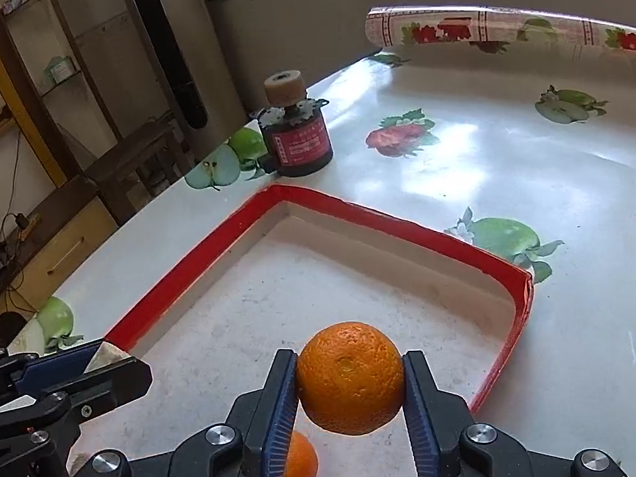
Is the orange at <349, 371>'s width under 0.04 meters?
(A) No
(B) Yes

(B) Yes

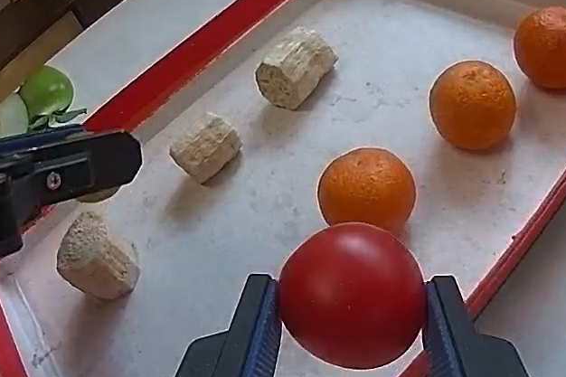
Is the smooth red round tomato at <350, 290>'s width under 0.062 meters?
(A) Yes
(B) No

(A) Yes

